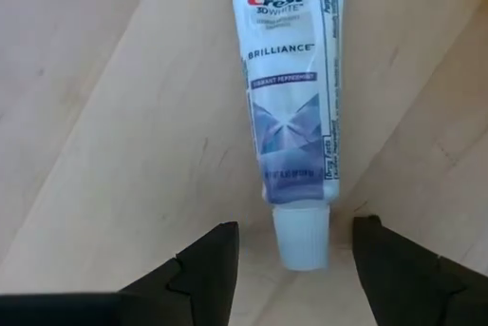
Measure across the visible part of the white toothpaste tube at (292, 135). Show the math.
Real span ≈ 2.3 cm
Edge pixels: (253, 135), (340, 135)
Span in the image = 340 − 253 = 87 px
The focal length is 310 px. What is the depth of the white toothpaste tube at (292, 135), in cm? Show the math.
Distance = focal length × real span ÷ span in the image = 310 × 2.3 ÷ 87 = 8.2 cm
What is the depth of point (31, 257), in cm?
10.5
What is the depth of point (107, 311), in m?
0.04
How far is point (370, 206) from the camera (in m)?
0.10
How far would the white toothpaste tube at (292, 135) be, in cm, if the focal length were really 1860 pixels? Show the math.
Distance = focal length × real span ÷ span in the image = 1860 × 2.3 ÷ 87 = 49.2 cm
